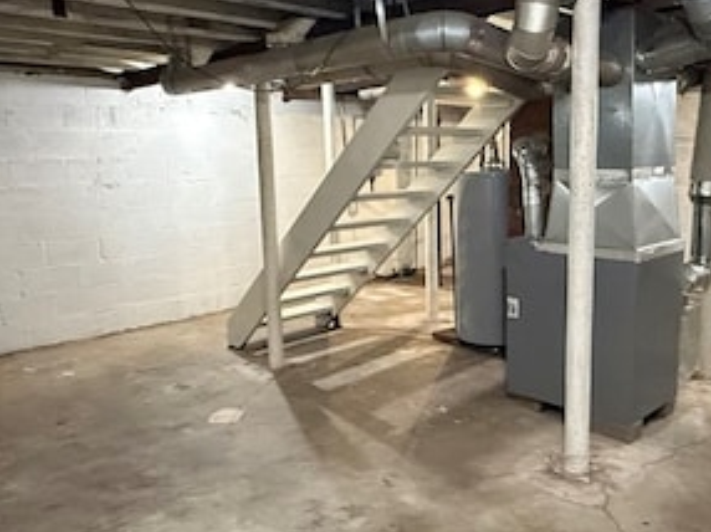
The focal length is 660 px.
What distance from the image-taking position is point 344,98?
20.9ft

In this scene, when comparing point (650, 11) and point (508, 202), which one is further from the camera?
point (508, 202)

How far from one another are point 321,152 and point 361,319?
68.6 inches

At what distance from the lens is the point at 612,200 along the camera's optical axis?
288cm

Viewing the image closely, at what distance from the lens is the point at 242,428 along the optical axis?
3.25 m

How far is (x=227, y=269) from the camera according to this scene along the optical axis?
228 inches

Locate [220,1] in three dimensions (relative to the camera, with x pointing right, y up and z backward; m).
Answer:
(-0.63, 1.26, -3.17)

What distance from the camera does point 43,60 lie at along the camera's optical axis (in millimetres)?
4436

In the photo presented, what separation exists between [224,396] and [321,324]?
1392 millimetres

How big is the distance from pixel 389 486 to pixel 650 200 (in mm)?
1731

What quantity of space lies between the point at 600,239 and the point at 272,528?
1.82m

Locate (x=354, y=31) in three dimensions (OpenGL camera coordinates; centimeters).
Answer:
(1, 104, -292)

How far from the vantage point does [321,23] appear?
3.54m

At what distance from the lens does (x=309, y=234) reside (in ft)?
12.9

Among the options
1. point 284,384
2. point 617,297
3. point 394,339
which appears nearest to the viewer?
point 617,297

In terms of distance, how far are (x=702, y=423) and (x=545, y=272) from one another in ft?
3.37

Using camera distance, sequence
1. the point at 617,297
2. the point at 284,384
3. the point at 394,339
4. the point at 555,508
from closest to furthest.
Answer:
1. the point at 555,508
2. the point at 617,297
3. the point at 284,384
4. the point at 394,339

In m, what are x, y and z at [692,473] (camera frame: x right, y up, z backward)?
(1.36, -0.83, -2.55)

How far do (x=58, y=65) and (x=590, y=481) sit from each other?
4.23m

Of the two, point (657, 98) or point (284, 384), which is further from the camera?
point (284, 384)

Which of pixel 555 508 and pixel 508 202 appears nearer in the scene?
pixel 555 508

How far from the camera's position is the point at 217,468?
285 centimetres

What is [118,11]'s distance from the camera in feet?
10.8
